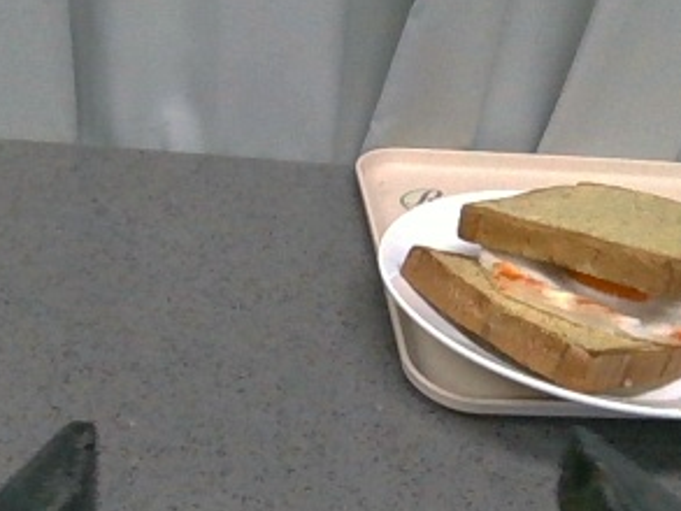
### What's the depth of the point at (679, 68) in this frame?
66.2 centimeters.

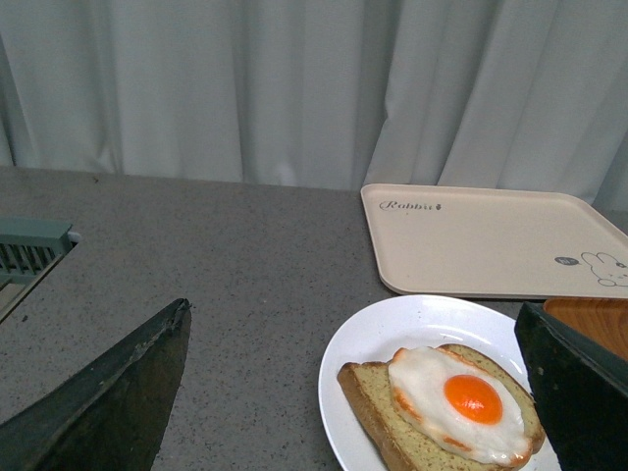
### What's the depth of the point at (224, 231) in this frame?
54.6 centimeters.

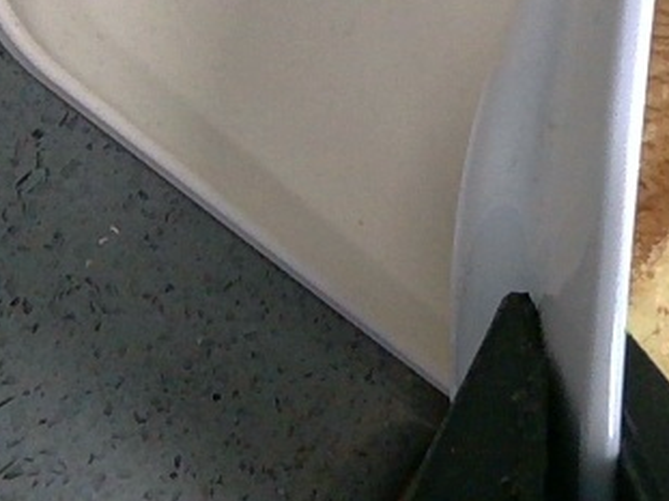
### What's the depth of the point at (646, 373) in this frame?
8.1 centimeters.

